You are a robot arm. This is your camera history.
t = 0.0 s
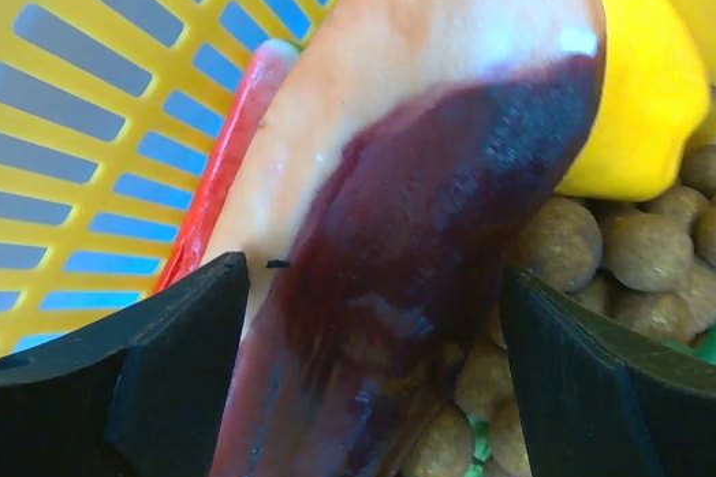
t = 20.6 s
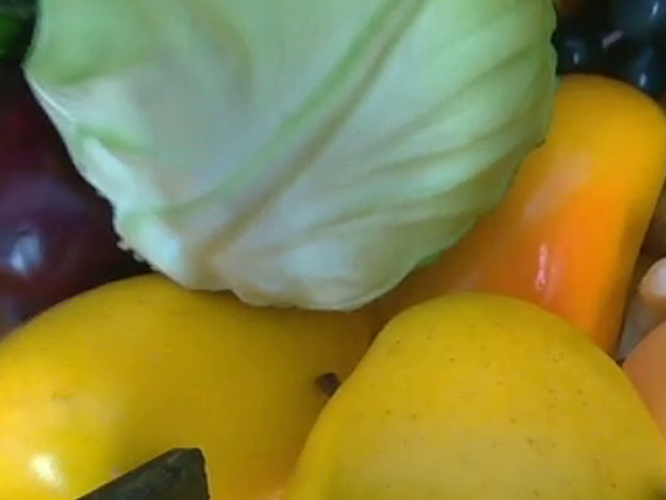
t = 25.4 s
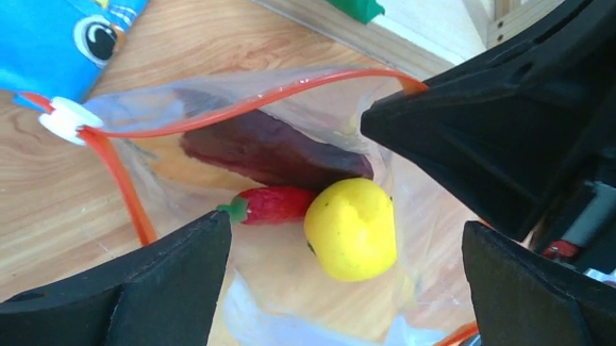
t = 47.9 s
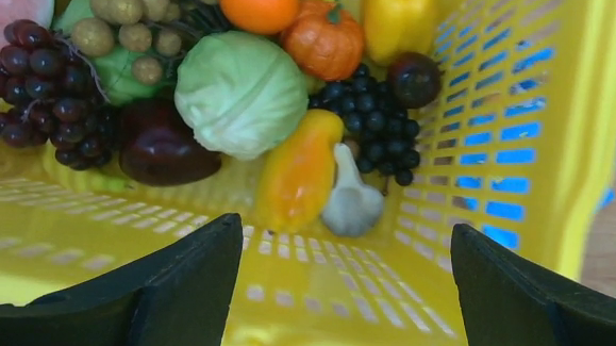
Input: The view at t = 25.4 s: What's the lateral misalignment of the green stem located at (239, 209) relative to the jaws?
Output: Estimate: 9.0 cm to the left.
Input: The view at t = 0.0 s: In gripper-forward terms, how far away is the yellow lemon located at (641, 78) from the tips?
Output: Approximately 4.1 cm.
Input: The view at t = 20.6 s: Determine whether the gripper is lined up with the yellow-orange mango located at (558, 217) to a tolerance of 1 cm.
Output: no
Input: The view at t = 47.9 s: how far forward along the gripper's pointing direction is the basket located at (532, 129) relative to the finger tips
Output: Roughly 9.4 cm.
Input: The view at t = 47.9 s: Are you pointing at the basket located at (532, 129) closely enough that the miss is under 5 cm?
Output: no
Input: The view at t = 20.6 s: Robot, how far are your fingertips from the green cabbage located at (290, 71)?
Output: 7.3 cm away.
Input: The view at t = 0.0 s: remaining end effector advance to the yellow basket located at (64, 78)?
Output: Roughly 2.6 cm ahead of the tips.
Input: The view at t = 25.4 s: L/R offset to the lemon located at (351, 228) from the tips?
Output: About 0.2 cm to the right.
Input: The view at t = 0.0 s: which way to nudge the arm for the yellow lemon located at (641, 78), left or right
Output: Right.
